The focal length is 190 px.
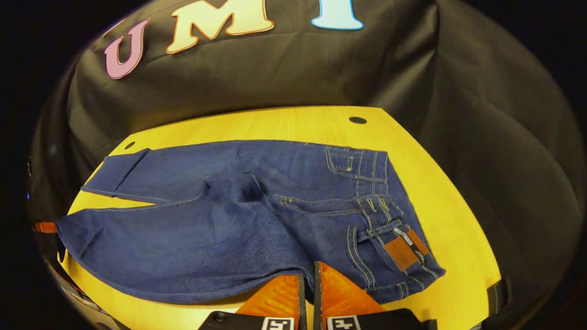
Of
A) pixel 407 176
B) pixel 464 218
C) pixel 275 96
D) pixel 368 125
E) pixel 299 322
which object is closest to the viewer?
pixel 299 322

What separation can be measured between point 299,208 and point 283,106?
20.70 inches

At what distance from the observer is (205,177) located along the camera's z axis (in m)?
0.32

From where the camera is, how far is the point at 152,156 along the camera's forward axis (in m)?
0.42

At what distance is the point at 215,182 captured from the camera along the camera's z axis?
29.2 centimetres

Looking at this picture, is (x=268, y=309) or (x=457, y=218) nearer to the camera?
(x=268, y=309)

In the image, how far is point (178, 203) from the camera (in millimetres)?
269

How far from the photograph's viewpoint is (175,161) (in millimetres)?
382

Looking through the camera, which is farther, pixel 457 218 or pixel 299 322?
pixel 457 218

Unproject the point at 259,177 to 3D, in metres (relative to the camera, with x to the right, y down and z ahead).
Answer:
(-0.056, 0.022, 0.301)

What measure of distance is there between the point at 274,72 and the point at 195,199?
0.51 meters

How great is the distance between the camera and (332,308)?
0.07 m

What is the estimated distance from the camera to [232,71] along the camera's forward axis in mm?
541

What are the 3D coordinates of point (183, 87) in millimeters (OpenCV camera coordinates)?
(-405, -339, 549)

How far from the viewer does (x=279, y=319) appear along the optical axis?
5.6 centimetres

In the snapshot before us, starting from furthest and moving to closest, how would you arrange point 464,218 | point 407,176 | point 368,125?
1. point 368,125
2. point 407,176
3. point 464,218

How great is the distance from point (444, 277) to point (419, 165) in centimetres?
27.8

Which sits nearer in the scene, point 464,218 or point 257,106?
point 464,218

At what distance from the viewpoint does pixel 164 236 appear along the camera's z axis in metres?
0.21

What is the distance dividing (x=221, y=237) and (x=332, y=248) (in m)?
0.13

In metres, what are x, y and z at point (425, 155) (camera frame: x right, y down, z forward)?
(0.315, -0.036, 0.373)

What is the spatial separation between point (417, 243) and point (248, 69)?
0.67m

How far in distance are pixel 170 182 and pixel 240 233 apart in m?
0.24
